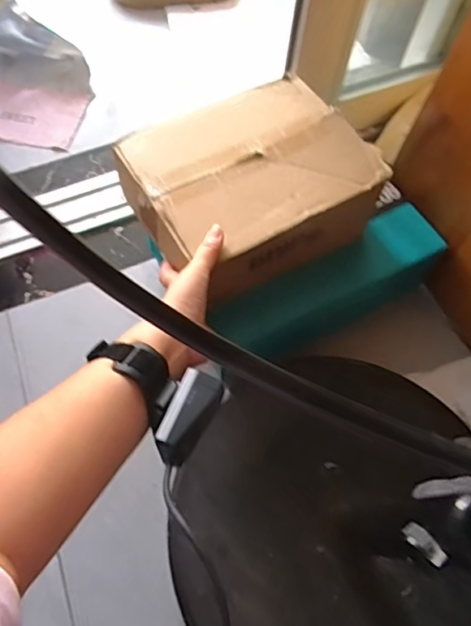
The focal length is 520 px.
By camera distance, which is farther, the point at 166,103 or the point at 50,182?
the point at 166,103

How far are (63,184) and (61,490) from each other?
0.605 meters

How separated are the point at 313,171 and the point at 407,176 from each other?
0.200 meters

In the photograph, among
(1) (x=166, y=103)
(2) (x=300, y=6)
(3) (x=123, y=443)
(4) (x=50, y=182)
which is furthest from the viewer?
(1) (x=166, y=103)

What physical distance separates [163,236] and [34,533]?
327 mm

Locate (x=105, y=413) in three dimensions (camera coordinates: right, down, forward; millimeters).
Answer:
(-94, 70, 381)

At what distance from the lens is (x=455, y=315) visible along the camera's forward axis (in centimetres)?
73.6

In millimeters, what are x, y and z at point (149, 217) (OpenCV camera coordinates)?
(-100, -111, 584)

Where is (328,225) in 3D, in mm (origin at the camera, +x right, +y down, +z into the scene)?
(104, -101, 590)

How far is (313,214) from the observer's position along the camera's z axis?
54.2 centimetres

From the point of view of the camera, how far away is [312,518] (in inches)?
24.16

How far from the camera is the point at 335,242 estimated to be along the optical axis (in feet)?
2.091

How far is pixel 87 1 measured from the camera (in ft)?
3.467

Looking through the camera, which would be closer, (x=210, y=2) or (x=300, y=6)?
(x=300, y=6)

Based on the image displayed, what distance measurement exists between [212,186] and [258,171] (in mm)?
54

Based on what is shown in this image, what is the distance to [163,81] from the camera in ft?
3.205

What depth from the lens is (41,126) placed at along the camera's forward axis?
0.886 meters

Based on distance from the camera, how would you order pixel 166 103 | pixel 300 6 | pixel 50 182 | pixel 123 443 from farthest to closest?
pixel 166 103 → pixel 50 182 → pixel 300 6 → pixel 123 443

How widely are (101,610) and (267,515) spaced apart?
8.15 inches

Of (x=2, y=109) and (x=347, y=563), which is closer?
(x=347, y=563)

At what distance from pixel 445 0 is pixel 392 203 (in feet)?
1.064

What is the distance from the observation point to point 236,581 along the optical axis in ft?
1.940

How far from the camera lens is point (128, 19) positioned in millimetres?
1026
